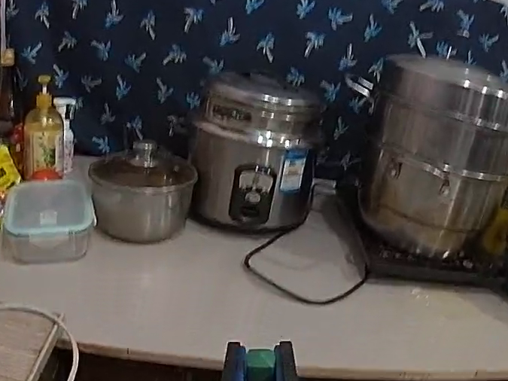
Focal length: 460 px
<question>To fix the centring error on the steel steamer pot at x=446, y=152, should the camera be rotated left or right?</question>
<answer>right</answer>
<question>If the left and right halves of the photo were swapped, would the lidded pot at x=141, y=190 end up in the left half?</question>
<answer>no</answer>
